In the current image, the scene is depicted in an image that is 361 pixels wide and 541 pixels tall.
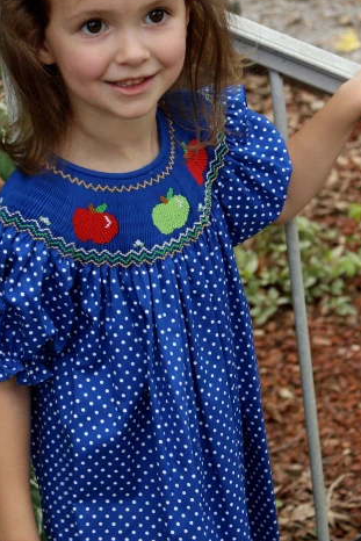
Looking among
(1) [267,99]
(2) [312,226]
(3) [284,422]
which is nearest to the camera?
(3) [284,422]

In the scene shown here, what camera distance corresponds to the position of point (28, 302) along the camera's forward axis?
1.53 meters

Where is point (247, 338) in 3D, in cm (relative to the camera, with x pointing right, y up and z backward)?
(10, -11, -175)

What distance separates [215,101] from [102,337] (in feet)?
1.30

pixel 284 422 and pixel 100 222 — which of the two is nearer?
pixel 100 222

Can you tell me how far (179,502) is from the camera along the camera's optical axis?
5.33 feet

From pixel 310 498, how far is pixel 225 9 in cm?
189

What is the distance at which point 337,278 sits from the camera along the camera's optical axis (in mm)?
4156

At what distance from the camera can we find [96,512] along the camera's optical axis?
65.2 inches

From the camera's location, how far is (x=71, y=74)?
1506 mm

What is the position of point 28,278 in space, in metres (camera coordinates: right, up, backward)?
(-0.20, -0.01, -1.53)

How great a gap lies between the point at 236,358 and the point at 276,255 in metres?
2.50

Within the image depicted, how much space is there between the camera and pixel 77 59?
148 centimetres

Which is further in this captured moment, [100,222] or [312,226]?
[312,226]

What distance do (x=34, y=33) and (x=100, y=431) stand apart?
1.82 feet

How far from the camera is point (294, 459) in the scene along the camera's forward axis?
3408 mm

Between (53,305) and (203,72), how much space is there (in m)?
0.43

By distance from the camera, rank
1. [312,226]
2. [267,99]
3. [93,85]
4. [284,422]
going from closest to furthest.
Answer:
[93,85]
[284,422]
[312,226]
[267,99]

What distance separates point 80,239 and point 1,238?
0.35 ft

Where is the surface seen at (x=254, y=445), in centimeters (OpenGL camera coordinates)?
(12, -28, -183)

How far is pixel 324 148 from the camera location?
179 centimetres

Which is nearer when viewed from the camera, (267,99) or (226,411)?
(226,411)

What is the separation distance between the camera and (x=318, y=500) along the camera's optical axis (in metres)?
1.99
